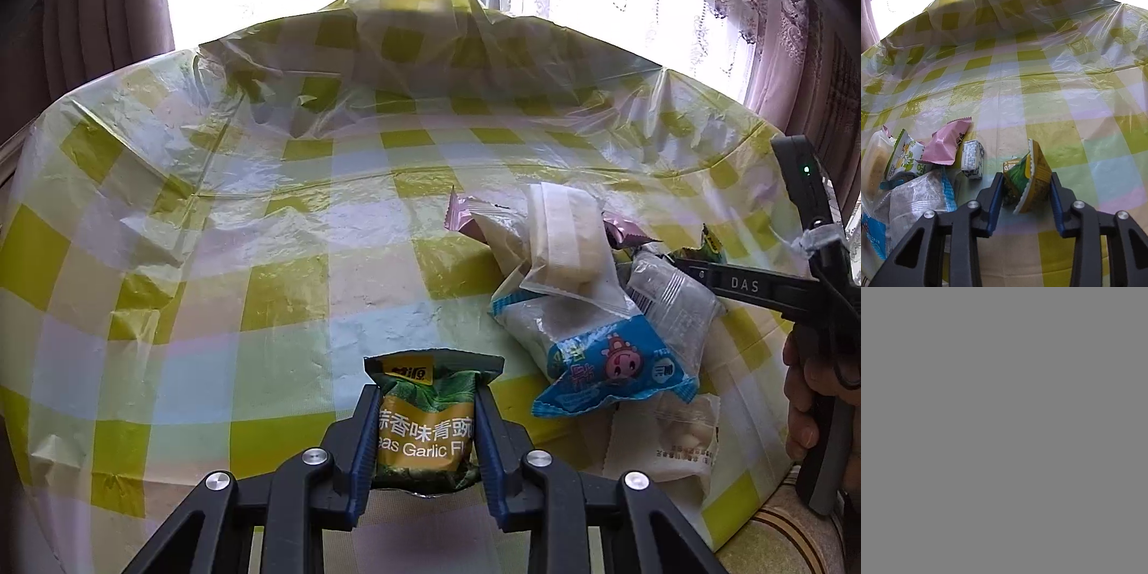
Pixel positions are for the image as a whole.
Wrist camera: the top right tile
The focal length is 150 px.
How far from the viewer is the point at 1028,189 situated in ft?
0.288

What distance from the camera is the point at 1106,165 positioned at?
0.119m

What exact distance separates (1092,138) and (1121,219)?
3.97 inches

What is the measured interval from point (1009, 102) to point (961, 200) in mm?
131

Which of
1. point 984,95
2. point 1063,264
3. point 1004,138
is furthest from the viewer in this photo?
point 984,95

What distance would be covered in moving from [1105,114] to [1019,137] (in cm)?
11.3

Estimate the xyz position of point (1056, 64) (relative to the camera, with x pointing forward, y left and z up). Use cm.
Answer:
(23.0, -9.0, 14.2)

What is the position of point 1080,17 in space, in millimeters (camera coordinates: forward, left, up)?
(252, -185, 337)

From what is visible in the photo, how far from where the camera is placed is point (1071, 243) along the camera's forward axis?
3.57 inches

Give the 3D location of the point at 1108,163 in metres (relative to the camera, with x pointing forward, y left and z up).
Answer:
(0.119, -0.100, -0.021)

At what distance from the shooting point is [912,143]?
13.6 cm

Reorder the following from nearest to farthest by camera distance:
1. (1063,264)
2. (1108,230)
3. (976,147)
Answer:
(1108,230)
(1063,264)
(976,147)

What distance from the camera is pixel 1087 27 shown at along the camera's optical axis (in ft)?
0.783

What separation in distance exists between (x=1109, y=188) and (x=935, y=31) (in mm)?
523

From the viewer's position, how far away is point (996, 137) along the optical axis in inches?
6.34

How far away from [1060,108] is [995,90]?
9.8 centimetres

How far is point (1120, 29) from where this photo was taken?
0.182m

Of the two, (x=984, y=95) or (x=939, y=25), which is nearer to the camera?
(x=984, y=95)

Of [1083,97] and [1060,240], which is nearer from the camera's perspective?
[1060,240]

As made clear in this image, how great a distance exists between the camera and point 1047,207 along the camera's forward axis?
0.367ft

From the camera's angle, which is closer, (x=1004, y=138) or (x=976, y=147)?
(x=976, y=147)

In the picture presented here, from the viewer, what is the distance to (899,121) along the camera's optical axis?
8.78 inches

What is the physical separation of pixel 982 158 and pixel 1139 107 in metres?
0.216
